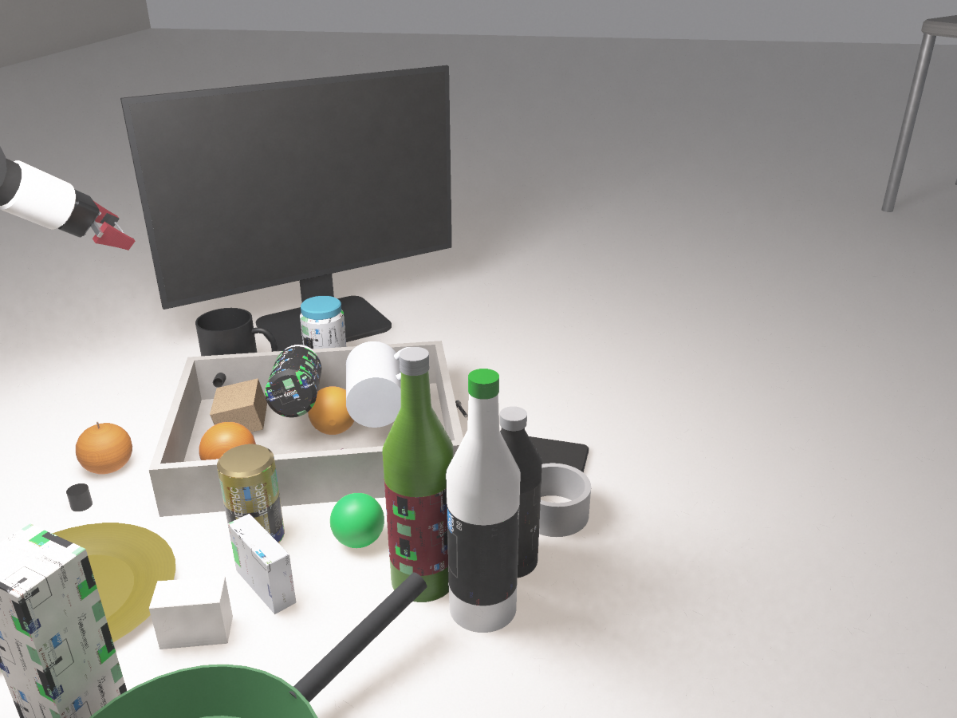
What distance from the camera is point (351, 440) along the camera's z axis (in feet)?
4.038

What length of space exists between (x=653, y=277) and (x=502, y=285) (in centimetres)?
32.5

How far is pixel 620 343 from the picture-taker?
1510 mm

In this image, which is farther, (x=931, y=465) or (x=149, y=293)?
(x=149, y=293)

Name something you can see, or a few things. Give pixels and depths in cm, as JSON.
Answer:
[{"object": "bottle", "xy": [417, 483], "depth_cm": 86.9}, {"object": "box", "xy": [240, 404], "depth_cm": 121.8}]

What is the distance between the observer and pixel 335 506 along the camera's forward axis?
1013mm

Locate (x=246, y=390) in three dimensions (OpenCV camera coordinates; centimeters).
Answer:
(-34.8, 4.7, 125.2)

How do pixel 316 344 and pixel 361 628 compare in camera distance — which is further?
pixel 316 344

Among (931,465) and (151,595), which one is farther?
(931,465)

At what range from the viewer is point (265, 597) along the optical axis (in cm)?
94.0

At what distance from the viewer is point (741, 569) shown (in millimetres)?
997

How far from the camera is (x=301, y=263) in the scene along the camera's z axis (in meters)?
1.489

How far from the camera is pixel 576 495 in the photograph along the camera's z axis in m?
1.100

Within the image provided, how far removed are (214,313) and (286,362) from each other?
26.2cm

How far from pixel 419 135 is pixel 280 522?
78.4cm

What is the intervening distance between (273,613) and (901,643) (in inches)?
27.04

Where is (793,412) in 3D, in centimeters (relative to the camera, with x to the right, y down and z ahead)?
(49.3, 8.4, 130.4)

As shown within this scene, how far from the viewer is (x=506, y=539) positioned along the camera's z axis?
85.8cm
